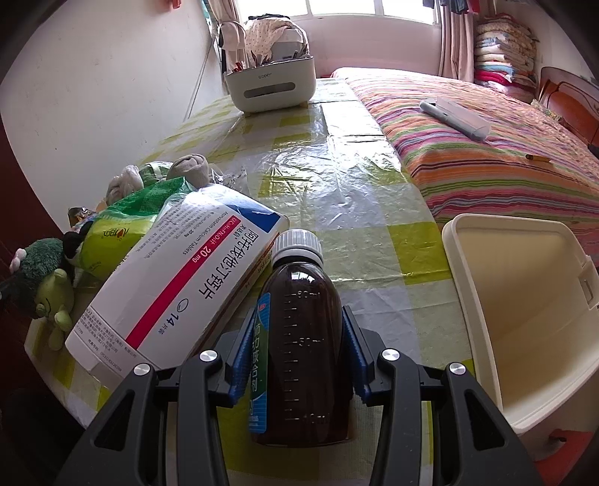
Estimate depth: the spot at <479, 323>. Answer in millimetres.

100 millimetres

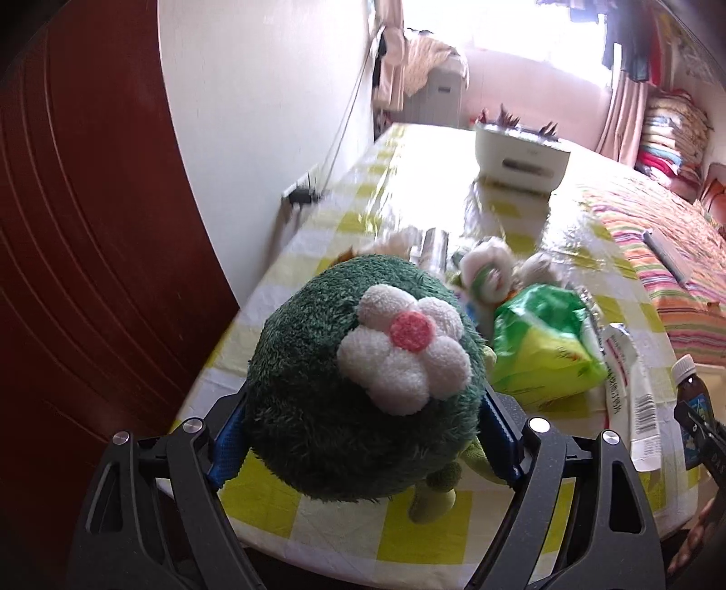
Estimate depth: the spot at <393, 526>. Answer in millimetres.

136 millimetres

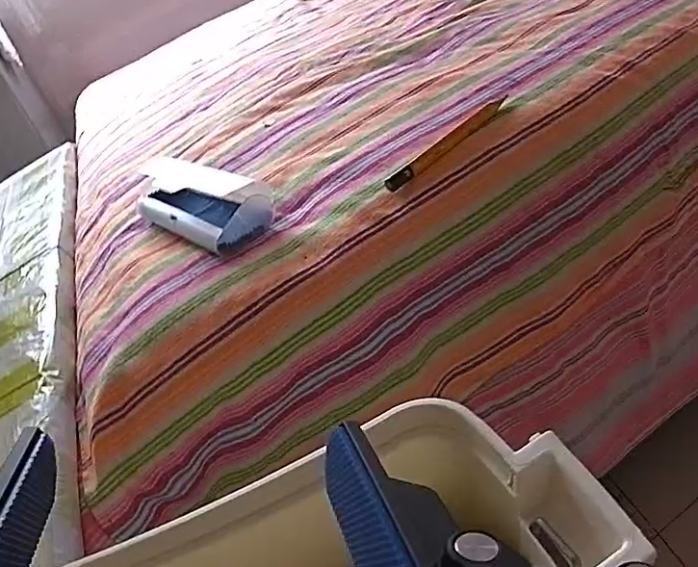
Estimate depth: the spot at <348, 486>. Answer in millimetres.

106 millimetres

